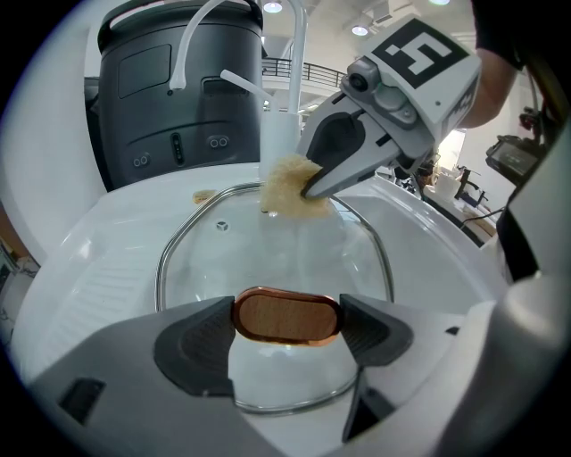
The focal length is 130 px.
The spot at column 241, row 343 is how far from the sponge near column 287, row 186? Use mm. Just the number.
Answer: 230
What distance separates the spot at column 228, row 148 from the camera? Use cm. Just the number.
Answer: 35.0
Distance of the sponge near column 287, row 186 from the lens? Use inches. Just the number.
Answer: 5.0
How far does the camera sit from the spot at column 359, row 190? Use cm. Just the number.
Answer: 23.3
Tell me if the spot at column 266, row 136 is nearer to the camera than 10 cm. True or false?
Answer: false
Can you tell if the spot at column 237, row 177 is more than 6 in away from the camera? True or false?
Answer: true
